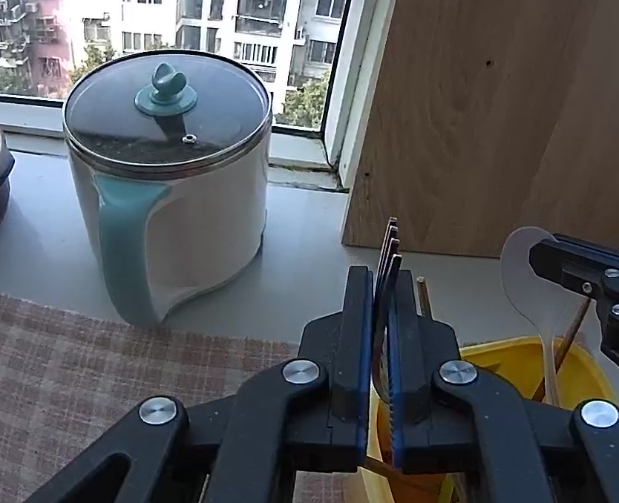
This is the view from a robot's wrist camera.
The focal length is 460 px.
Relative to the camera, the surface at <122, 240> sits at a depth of 26.8cm.
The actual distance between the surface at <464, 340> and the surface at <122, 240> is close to 30.0cm.
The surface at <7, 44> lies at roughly 44.0cm from the camera.
